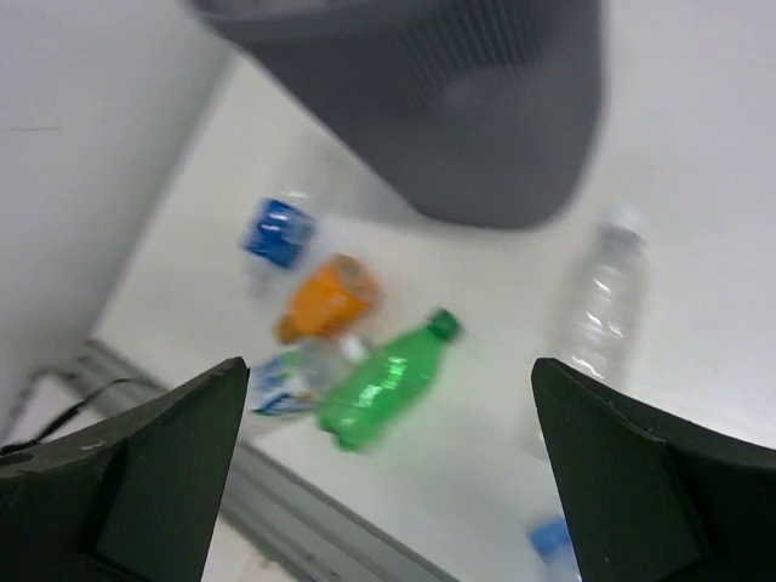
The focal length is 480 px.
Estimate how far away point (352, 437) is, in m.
0.421
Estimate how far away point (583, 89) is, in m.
0.368
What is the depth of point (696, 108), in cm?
42.5
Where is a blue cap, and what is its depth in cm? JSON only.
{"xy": [551, 538], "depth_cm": 33.8}
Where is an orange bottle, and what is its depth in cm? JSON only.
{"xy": [341, 291], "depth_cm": 46.0}
